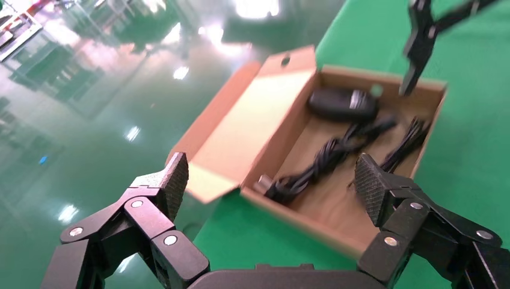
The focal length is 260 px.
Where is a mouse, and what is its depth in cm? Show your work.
Pixel: (342, 103)
Endpoints: (307, 103), (378, 108)
Size in pixels = sqrt((378 - 307)**2 + (108 - 103)**2) = 71 px
True size ~ 10.3 cm
Distance = focal length * true size / size in pixels = 260 * 10.3 / 71 = 37.7 cm
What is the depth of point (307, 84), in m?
0.410
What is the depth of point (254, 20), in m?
1.906
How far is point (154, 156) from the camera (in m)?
1.533
